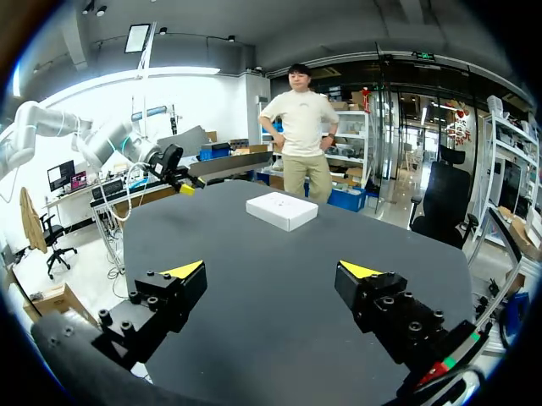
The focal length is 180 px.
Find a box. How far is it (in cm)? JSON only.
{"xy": [281, 211], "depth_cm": 53.4}
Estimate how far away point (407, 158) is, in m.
4.205
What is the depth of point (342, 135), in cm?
250.4
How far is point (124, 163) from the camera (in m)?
2.305
